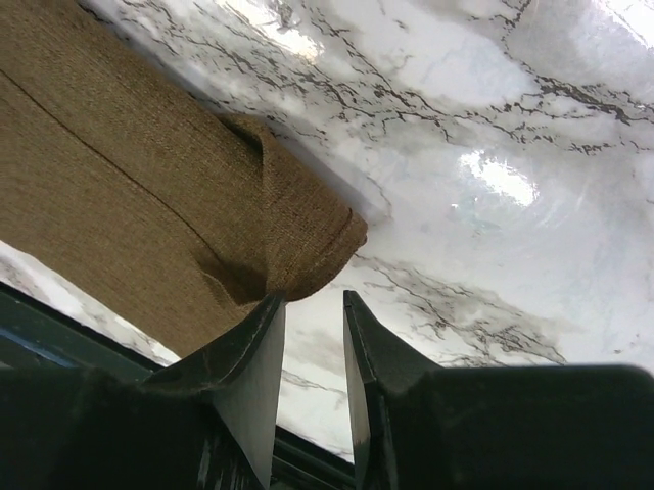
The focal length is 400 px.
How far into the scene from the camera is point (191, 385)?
0.223 feet

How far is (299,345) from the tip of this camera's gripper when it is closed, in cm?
11.2

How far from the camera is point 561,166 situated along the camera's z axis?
5.72 inches

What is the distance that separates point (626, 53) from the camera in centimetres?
12.0

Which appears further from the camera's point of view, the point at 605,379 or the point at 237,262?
the point at 237,262

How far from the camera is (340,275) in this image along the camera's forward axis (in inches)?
8.10

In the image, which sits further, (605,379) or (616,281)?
(616,281)

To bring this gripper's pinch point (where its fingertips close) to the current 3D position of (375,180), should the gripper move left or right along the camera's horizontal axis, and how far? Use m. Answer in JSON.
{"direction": "right", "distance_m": 0.025}

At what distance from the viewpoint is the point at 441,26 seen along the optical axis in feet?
0.418

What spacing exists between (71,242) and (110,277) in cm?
2.9

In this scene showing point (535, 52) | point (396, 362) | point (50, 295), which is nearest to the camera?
point (396, 362)

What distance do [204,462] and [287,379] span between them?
0.745ft

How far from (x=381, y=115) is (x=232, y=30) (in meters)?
0.062

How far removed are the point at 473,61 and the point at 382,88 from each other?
3.1 centimetres

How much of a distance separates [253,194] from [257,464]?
10.6cm

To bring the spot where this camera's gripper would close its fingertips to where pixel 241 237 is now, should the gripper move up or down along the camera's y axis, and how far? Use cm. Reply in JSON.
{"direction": "up", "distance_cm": 2.4}

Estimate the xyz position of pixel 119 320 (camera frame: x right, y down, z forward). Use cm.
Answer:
(-15.2, 5.3, 28.8)

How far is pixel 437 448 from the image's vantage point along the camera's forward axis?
3.4cm

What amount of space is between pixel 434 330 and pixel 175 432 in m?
0.181

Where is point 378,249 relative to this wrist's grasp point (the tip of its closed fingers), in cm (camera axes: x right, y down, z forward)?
(2.9, -1.8, 4.1)

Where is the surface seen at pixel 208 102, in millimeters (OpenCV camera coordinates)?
(-50, -60, 165)

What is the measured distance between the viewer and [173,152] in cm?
16.7

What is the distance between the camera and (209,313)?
8.89 inches

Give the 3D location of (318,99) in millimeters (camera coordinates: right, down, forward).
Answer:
(-4, -56, 152)

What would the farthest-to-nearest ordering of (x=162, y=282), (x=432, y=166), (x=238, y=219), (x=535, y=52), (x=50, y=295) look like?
(x=50, y=295) > (x=162, y=282) > (x=238, y=219) > (x=432, y=166) > (x=535, y=52)

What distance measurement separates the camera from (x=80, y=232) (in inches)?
8.61
